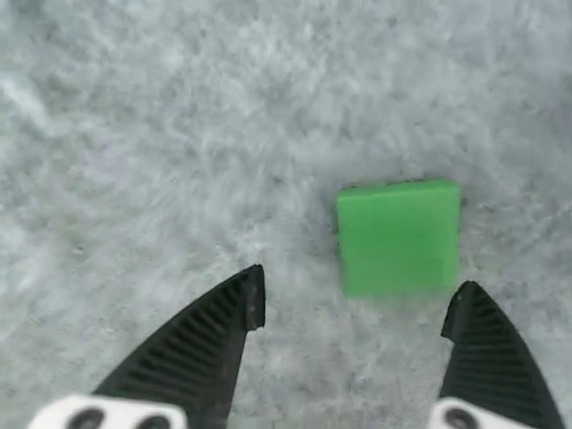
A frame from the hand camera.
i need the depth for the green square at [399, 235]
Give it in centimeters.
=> 12.5 cm.
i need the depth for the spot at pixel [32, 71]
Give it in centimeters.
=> 11.4 cm.
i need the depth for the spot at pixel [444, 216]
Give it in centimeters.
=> 12.2 cm.
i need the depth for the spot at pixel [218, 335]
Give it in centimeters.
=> 9.7 cm.
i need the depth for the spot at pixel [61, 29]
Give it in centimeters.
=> 11.0 cm.
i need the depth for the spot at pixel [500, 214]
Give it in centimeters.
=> 13.5 cm.
